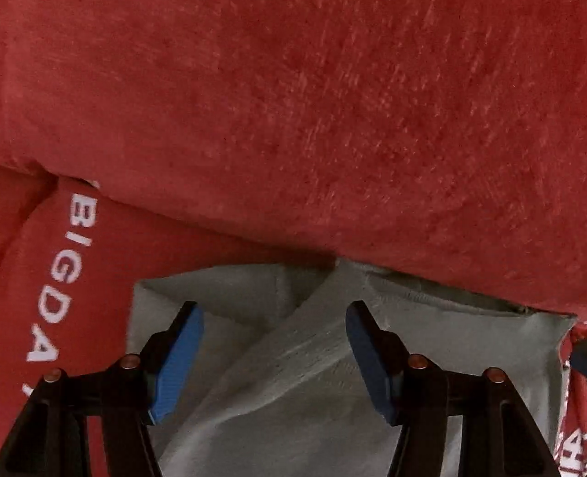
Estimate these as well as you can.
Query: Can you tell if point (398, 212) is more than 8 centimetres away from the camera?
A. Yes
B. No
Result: A
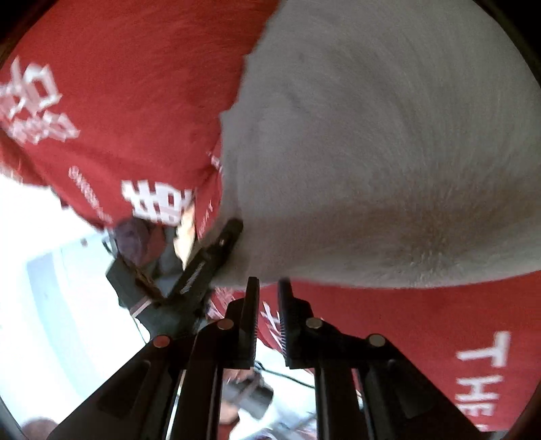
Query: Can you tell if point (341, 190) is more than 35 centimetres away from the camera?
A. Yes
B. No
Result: B
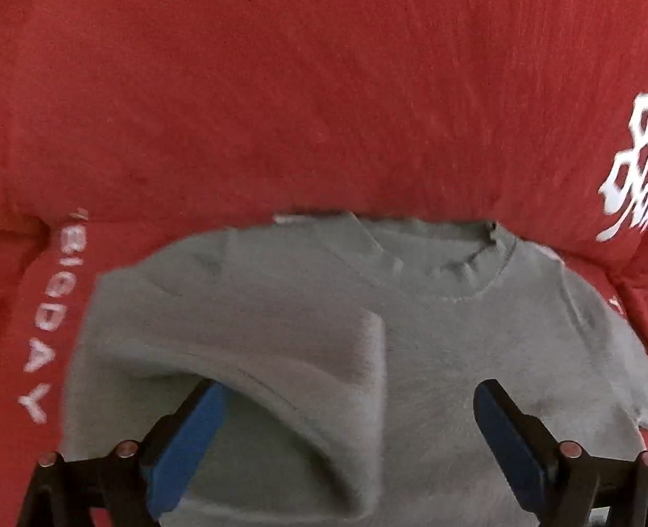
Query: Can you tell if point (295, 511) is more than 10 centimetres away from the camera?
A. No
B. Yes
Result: B
